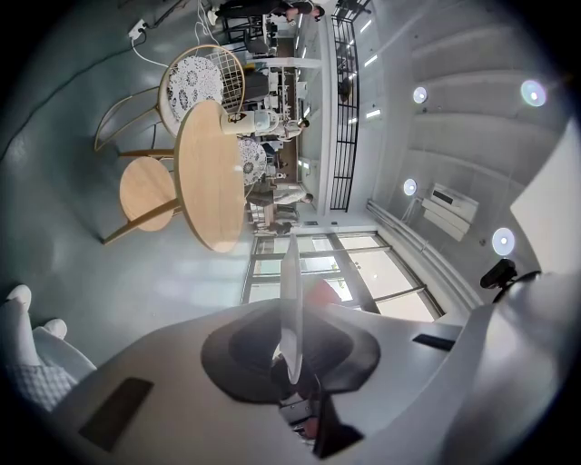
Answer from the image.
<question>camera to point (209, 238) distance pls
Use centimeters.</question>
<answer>36.3 centimeters</answer>
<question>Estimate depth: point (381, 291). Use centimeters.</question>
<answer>262.7 centimeters</answer>
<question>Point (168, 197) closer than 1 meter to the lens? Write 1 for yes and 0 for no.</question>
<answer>1</answer>
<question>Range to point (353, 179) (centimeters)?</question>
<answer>444.6 centimeters</answer>
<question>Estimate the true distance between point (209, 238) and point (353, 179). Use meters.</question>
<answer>5.151 meters</answer>
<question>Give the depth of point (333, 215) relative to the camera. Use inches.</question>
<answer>185.4 inches</answer>
